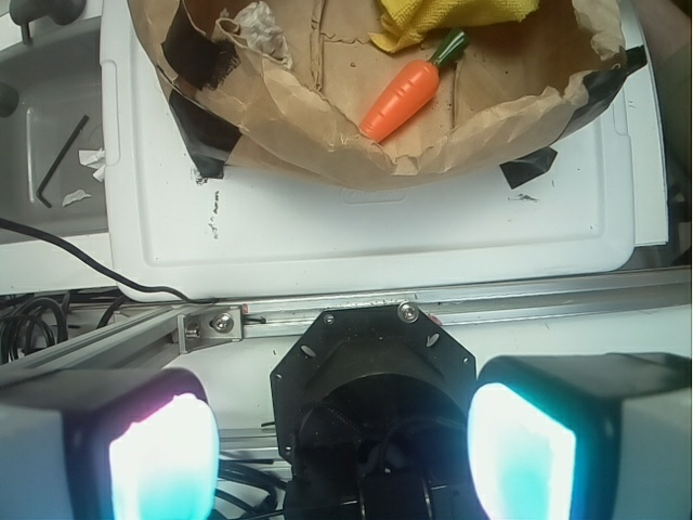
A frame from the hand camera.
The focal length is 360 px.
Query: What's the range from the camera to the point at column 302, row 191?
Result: 10.0 inches
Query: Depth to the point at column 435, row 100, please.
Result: 9.3 inches
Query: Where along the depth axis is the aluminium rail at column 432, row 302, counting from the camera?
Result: 9.9 inches
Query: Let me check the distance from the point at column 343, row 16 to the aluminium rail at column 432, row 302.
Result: 8.2 inches
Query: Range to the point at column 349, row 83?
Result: 9.4 inches
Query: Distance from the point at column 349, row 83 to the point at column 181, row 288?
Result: 7.3 inches
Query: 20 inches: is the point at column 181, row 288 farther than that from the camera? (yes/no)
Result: no
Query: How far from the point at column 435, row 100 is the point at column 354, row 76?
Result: 2.3 inches
